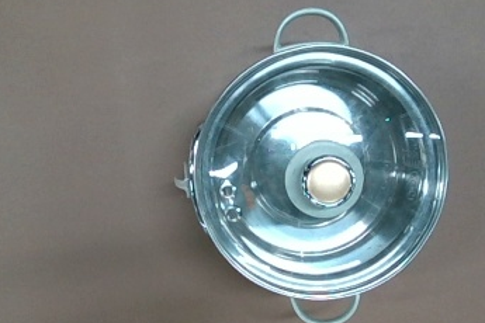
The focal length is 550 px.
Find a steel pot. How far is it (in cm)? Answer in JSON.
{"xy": [318, 184], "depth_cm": 46.7}
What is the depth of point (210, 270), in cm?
65.8
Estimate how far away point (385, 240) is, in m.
0.566
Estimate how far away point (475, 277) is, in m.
0.669
